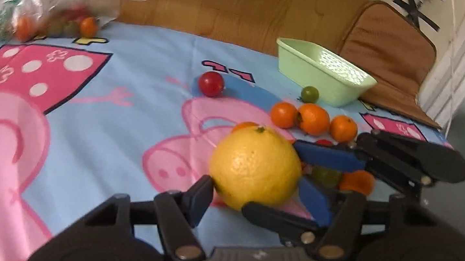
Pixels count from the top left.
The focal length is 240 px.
Were this image turned on its side counterclockwise, would the lone red tomato at (210, 84) be shown below or above the green tomato at (310, 93)? Answer: below
Should I tell a person facing the camera to turn to their left from the green tomato at (310, 93) to find the lone red tomato at (210, 84)? Answer: no
